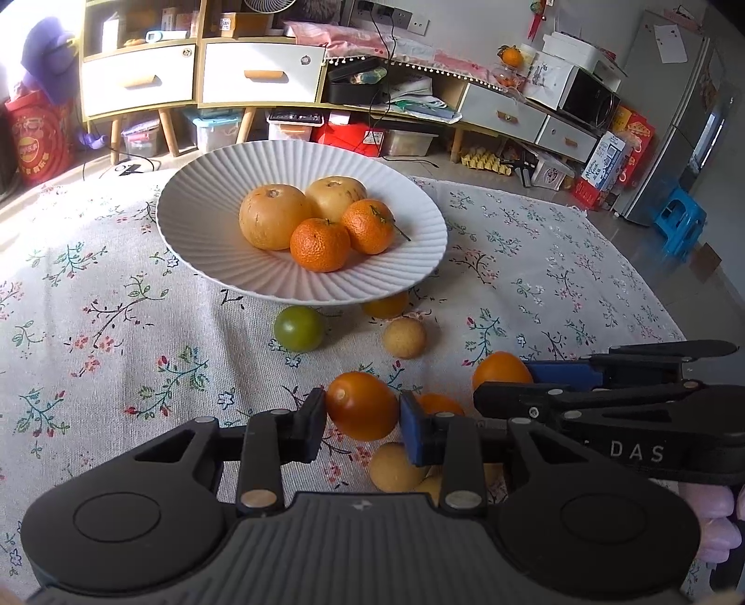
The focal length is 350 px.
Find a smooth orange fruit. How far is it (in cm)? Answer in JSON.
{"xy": [362, 406], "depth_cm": 13.3}
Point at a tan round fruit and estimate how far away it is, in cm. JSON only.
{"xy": [403, 338], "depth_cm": 19.1}
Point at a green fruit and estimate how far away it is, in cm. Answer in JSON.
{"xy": [299, 328], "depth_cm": 17.6}
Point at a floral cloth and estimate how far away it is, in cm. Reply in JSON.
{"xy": [116, 326], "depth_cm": 16.2}
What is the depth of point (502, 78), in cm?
109.5
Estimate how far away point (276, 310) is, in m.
0.20
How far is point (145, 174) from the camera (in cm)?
26.9
